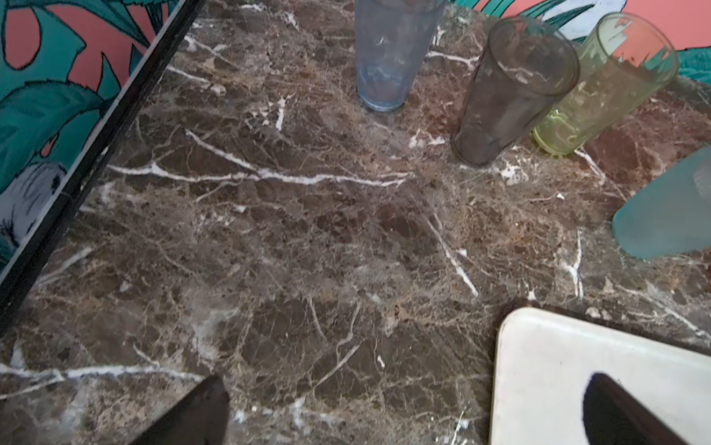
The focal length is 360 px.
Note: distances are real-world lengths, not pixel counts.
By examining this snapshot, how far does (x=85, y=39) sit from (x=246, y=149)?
18.3 cm

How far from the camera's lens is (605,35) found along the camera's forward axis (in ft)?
1.024

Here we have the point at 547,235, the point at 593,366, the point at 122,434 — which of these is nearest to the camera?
the point at 122,434

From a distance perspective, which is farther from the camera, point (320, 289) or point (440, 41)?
point (440, 41)

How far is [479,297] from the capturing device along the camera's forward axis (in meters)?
0.350

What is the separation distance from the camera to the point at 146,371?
31.6 cm

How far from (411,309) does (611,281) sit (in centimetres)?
22.3

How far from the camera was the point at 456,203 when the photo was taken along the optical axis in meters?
0.383

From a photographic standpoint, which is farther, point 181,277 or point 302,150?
point 302,150

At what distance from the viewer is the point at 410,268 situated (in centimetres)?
35.5

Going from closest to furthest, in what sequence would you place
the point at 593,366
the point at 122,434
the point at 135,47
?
the point at 122,434 < the point at 593,366 < the point at 135,47

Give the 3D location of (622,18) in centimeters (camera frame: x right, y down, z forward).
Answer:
(25.8, -18.4, 30.4)

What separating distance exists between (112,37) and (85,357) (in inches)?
11.99

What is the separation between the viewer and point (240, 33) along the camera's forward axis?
1.430ft

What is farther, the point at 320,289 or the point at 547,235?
the point at 547,235

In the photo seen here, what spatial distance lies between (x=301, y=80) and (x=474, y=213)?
0.243 m

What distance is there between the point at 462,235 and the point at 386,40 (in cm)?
19.6

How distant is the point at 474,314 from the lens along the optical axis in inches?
13.53

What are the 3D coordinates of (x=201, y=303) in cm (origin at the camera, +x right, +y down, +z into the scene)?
(-12.7, 6.2, 33.5)

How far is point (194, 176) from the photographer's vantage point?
1.221 feet

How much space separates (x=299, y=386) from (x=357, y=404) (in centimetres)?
5.0

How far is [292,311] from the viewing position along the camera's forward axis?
33.6 cm

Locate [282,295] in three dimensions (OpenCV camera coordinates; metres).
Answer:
(-0.062, 0.059, 0.341)
